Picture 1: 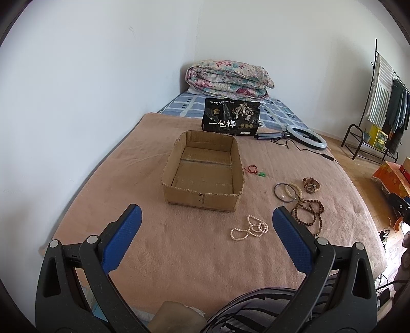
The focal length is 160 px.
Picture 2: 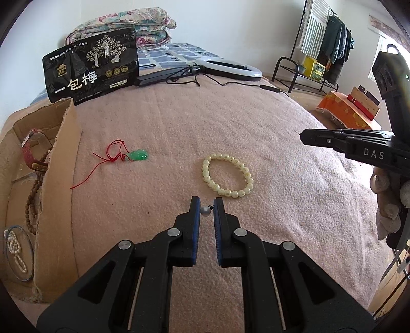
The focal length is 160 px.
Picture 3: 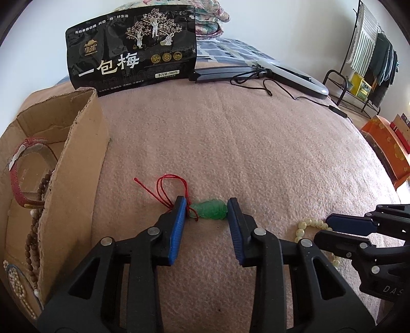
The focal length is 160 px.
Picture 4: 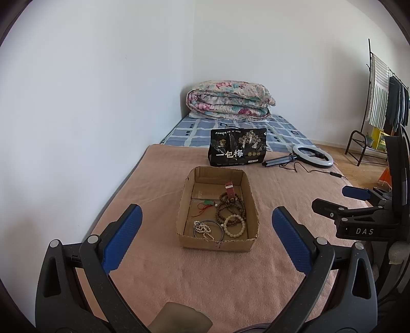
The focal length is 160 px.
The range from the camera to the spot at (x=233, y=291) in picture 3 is 79 millimetres.
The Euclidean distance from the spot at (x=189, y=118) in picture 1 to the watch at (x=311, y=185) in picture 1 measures 595 millimetres.
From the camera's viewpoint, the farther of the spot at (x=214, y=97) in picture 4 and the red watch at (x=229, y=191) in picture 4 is the spot at (x=214, y=97) in picture 4.
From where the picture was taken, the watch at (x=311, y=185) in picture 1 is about 399 millimetres away.
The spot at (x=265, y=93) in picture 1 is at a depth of 1203 millimetres.
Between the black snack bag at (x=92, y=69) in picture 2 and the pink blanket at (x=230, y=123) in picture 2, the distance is 331 millimetres.
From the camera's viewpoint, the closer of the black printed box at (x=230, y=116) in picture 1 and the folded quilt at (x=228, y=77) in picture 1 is the black printed box.
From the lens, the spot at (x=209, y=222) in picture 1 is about 319 millimetres away.
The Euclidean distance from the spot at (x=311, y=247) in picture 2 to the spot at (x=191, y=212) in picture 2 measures 146 millimetres.
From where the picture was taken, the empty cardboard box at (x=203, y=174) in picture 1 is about 435 millimetres away.
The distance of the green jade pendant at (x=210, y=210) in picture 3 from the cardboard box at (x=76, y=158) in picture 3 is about 103 millimetres.
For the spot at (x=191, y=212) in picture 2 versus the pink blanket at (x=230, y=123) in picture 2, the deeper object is the pink blanket at (x=230, y=123) in picture 2.
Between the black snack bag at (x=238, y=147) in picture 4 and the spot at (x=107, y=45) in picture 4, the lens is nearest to the spot at (x=107, y=45) in picture 4.
